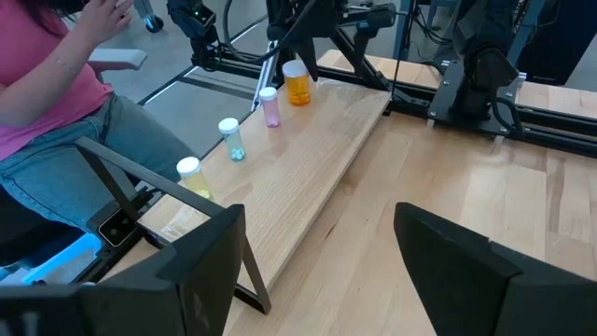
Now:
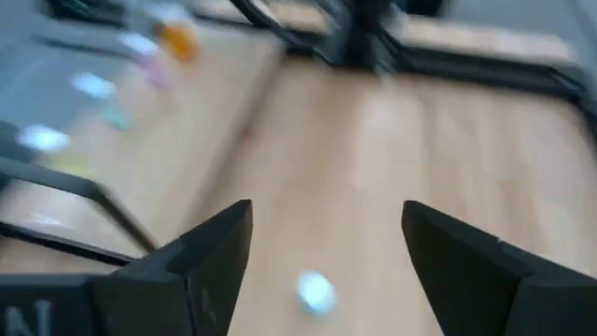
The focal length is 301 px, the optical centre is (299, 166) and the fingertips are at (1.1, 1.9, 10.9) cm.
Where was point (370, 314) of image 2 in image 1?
out of view
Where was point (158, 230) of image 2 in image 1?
[264, 257]
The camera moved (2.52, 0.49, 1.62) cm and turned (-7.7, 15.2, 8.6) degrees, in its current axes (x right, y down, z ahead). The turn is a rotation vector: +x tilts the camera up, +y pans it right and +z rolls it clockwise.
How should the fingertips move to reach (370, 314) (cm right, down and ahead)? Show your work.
Same point in image 1: out of view, so can't triangulate
Estimated depth ≈ 30.5 cm
Right of the camera = (x - centre x) · depth / focal length = (370 - 299) · 30.5 / 301 = 7.2 cm
Down from the camera = (y - centre y) · depth / focal length = (314 - 166) · 30.5 / 301 = 15.0 cm
Offset = (right, down, depth) - fingertips = (7.2, 15.0, 30.5) - (1.1, 1.9, 10.9) = (6.1, 13.1, 19.6) cm
Would closing now pinch that exact spot? no
